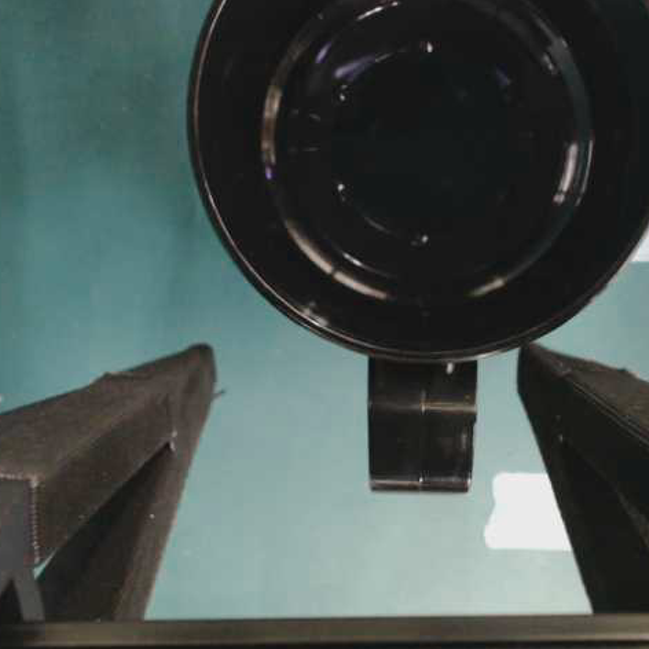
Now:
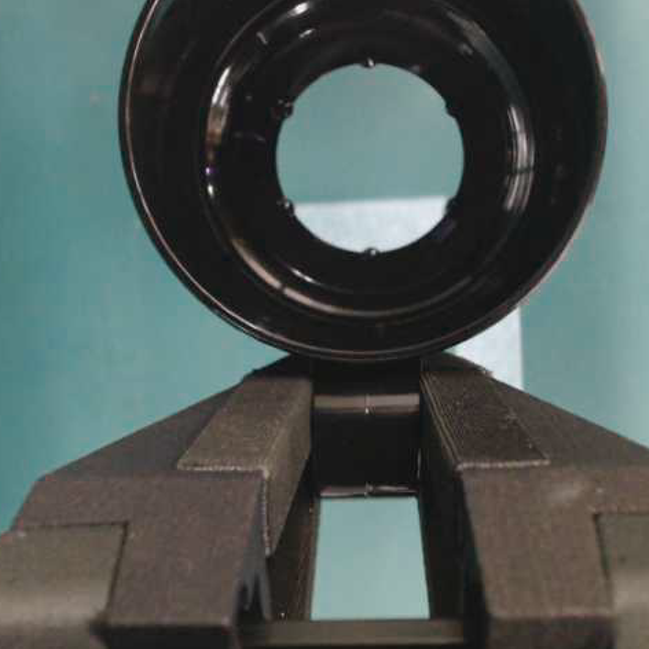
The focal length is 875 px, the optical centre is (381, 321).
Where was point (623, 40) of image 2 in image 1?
out of view
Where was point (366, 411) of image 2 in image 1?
moved
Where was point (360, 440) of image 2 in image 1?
moved
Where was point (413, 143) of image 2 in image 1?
out of view
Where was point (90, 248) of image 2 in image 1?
out of view
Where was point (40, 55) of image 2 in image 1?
out of view
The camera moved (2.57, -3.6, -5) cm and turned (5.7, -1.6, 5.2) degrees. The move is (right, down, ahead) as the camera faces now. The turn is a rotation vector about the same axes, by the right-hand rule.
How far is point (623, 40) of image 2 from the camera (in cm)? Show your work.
Match in image 1: out of view, so can't triangulate
Estimated depth ≈ 24.1 cm
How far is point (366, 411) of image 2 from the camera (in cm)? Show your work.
Match in image 1: it moved, so can't triangulate
Estimated depth ≈ 12.7 cm
